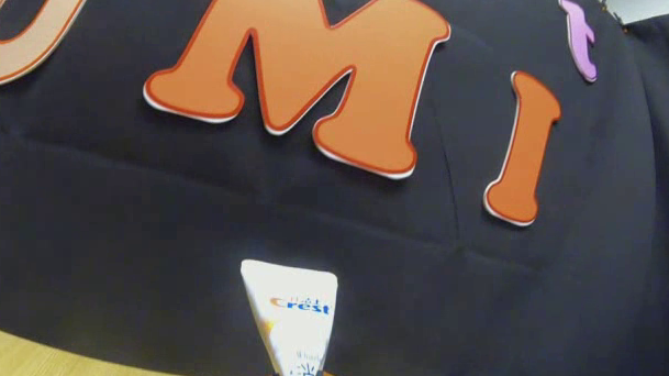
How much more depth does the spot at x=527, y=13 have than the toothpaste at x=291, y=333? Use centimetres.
About 49.6cm further away.
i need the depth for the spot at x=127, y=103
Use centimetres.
I'd say 37.0cm.
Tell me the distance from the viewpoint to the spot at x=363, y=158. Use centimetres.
It's about 49.3cm away.
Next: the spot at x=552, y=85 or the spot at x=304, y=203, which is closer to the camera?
Pretty sure it's the spot at x=304, y=203.
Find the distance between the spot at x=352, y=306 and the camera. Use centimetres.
The spot at x=352, y=306 sits about 50.7cm away.
